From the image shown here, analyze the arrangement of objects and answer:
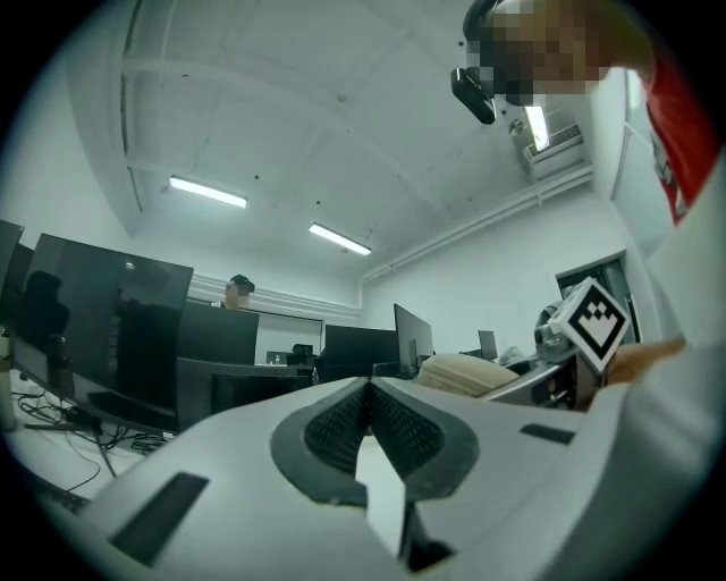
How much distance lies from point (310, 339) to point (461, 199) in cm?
413.2

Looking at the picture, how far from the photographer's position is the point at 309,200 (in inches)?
103.29

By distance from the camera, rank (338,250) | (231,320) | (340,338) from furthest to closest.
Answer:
1. (338,250)
2. (340,338)
3. (231,320)

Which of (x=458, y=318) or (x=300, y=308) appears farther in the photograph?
(x=300, y=308)

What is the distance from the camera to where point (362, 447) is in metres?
0.417

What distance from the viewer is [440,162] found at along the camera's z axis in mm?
1979

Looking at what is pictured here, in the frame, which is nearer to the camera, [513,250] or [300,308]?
[513,250]

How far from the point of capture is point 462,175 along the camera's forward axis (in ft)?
6.918

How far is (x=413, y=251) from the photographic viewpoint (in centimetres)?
307.2

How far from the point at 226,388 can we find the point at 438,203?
334.1cm

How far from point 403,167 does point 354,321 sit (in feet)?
10.945

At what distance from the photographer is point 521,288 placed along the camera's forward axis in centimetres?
192.5

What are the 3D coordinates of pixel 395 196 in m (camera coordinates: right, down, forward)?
(0.526, -1.545, 2.604)

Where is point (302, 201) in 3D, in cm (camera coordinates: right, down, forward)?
(-104.0, -151.0, 263.1)

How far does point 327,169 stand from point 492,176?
2.572 metres

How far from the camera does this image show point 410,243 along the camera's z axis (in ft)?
11.845

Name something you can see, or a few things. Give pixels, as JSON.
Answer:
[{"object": "glasses case", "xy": [464, 373]}]

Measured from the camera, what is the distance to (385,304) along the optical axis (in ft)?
11.987
